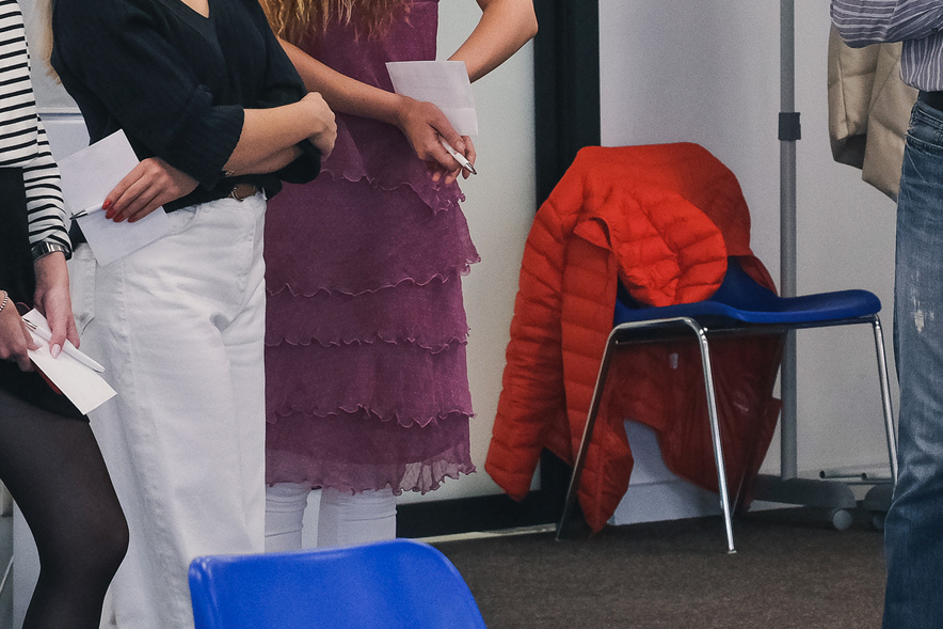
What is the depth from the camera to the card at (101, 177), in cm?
1117.1
